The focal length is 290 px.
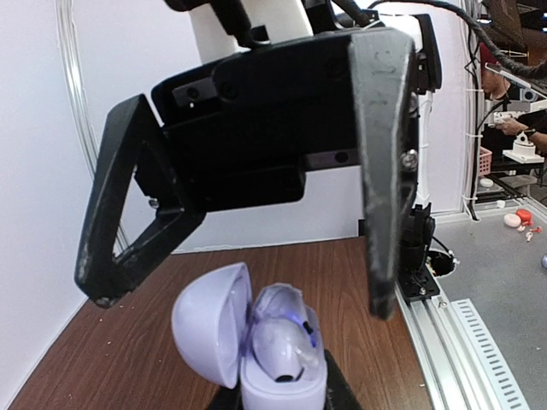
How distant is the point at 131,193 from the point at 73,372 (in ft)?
1.669

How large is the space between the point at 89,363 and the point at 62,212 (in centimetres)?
38.2

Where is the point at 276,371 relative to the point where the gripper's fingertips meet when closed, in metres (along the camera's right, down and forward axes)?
(-0.002, -0.017, -0.033)

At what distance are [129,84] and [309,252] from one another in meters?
0.622

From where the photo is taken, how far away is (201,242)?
2.541 ft

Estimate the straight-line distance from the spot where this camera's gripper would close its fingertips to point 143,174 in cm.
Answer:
9.3

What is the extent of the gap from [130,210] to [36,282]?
35.7cm

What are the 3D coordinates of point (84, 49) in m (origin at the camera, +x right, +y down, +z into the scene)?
(-0.544, -0.452, 0.576)

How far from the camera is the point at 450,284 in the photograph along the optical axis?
1.512 feet

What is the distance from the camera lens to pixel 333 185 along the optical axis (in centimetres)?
69.1

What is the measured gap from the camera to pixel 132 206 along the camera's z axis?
761 mm

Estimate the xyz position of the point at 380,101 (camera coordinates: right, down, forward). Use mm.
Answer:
(24, -27, 62)

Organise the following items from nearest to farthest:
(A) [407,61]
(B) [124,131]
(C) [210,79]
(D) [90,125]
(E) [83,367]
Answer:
(A) [407,61], (B) [124,131], (C) [210,79], (E) [83,367], (D) [90,125]

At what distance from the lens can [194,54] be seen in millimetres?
586

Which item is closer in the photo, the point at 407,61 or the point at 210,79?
the point at 407,61

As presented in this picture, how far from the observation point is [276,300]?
3.05 inches

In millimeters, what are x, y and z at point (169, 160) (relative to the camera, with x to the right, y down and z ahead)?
(-47, -23, 114)

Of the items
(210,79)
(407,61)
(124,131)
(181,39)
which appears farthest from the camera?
(181,39)

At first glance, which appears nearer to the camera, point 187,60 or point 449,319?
point 449,319

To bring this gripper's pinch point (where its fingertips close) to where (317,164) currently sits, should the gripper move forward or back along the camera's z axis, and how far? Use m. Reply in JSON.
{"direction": "forward", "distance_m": 0.034}

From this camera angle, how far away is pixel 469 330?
0.359m

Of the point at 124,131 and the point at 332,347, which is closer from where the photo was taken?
the point at 124,131

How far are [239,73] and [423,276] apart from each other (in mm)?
511

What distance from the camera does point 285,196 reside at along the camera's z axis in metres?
0.127

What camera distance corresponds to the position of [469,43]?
48.0 cm

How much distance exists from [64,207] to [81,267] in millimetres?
716

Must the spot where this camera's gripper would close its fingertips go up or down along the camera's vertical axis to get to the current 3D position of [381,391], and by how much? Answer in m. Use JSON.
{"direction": "down", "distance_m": 0.181}
